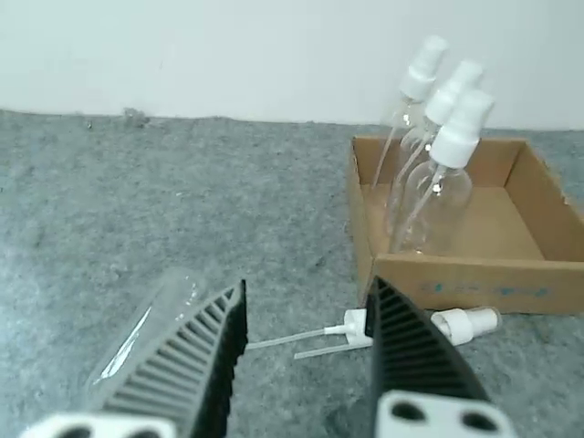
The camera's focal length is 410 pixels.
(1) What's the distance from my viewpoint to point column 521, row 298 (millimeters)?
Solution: 282 millimeters.
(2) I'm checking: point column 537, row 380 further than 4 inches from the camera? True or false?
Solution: True.
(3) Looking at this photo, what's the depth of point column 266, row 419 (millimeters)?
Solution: 244 millimeters.
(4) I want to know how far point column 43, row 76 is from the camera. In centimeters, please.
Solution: 49.2 centimeters.
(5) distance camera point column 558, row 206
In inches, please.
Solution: 12.8 inches.
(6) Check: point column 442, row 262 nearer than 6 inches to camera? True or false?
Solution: False.
